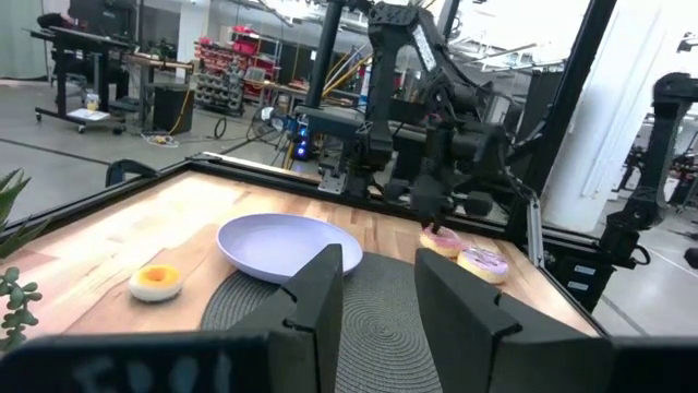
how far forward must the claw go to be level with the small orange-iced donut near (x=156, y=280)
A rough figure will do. around 21 centimetres
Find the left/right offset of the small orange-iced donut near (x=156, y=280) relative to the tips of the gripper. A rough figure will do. 21 centimetres left
